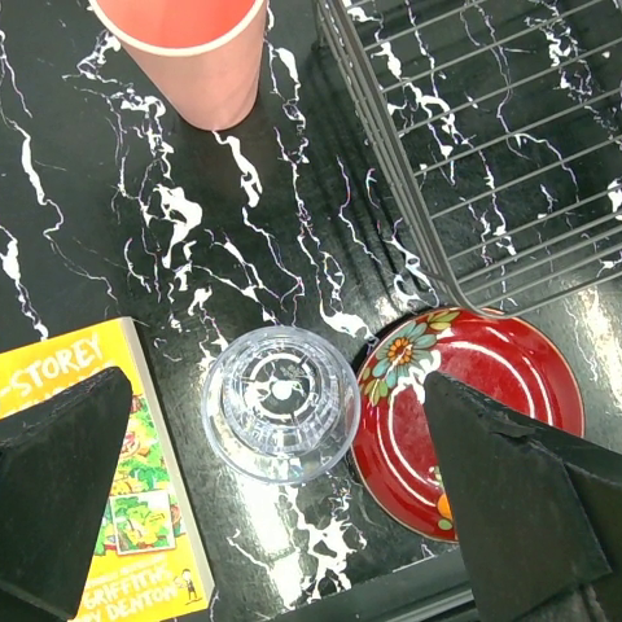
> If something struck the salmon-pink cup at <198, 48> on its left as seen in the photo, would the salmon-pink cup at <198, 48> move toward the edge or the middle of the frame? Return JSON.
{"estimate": "the middle"}
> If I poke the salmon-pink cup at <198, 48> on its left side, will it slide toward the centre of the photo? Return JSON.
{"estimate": "yes"}
